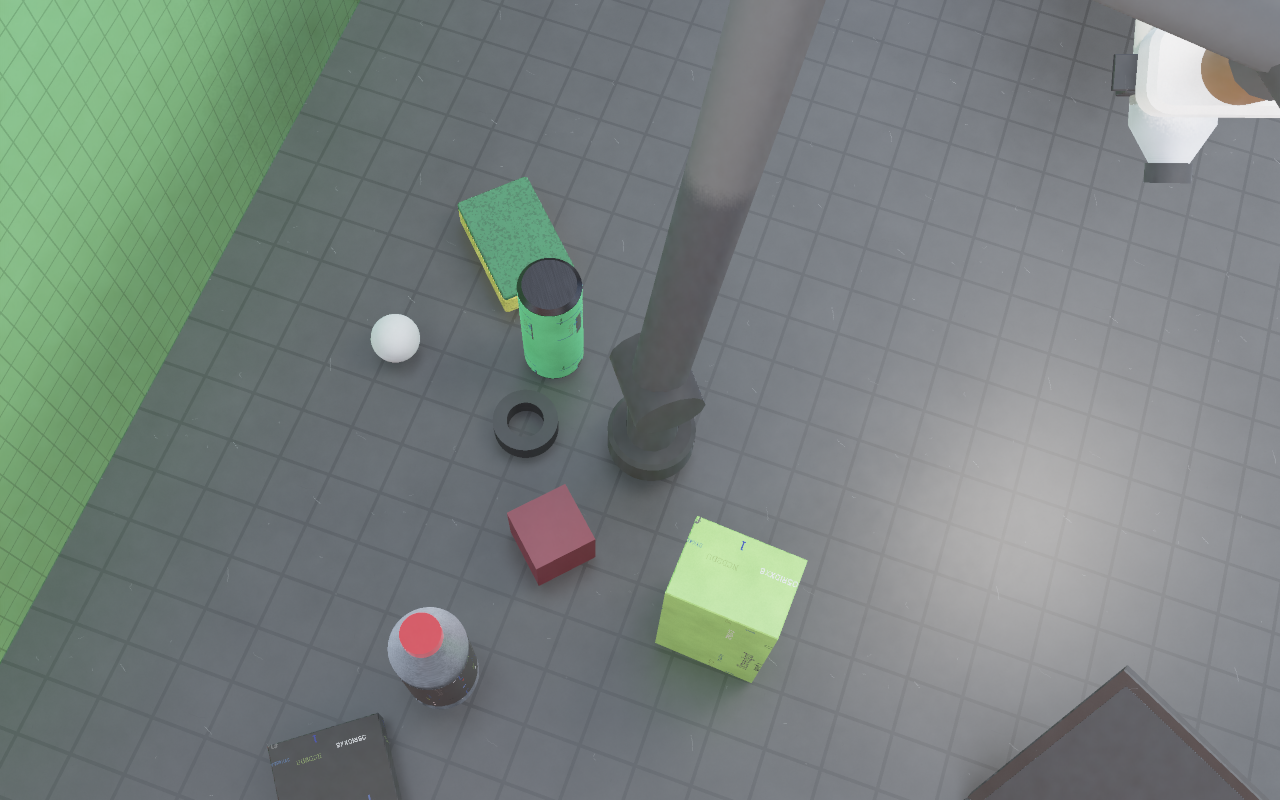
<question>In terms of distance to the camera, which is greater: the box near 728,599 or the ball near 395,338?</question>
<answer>The ball</answer>
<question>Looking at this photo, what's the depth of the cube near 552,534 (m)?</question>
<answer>About 1.057 m</answer>
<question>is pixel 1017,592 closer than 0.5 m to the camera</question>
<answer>No</answer>
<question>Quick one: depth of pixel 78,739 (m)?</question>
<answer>About 1.036 m</answer>
